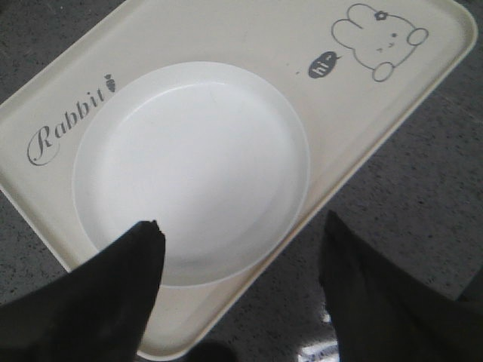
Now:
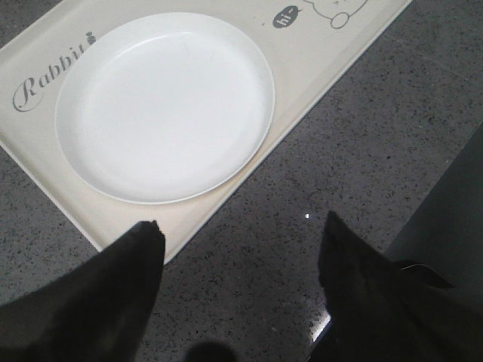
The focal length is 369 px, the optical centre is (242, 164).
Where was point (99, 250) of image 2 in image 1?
hidden
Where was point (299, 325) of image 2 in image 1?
out of view
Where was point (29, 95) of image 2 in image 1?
[45, 146]
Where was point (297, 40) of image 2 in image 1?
[333, 93]
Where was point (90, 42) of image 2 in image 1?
[109, 87]
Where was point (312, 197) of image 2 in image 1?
hidden
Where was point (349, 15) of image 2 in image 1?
[394, 66]
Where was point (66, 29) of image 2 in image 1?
[83, 69]
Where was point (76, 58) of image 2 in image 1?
[95, 105]
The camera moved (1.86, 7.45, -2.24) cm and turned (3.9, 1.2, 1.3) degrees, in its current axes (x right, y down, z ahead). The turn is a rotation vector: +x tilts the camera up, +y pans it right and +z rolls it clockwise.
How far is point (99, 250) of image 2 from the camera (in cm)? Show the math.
Same point in image 1: hidden, so can't triangulate
Estimated depth ≈ 27.2 cm
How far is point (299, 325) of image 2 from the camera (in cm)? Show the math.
Same point in image 1: out of view, so can't triangulate
Estimated depth ≈ 25.1 cm
